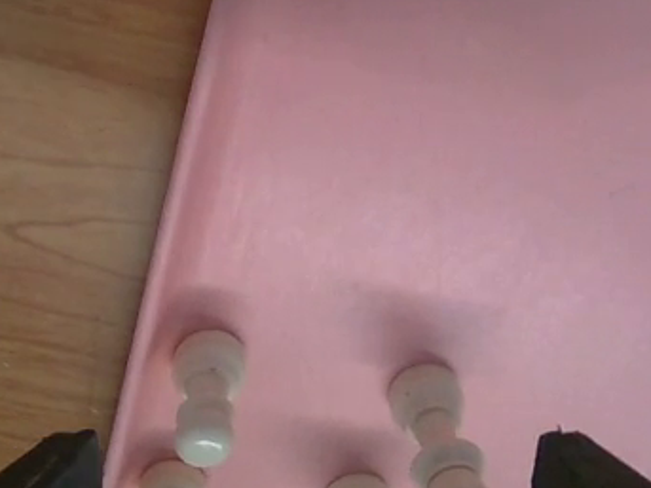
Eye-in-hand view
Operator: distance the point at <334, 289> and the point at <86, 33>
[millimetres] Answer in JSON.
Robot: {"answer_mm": 70}
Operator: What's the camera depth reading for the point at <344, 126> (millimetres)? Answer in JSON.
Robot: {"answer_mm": 138}
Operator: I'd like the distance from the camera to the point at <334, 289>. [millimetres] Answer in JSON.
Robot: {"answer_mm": 156}
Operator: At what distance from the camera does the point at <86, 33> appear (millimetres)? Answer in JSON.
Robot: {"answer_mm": 128}
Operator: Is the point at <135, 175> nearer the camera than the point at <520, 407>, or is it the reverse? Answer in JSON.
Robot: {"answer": "point at <135, 175>"}
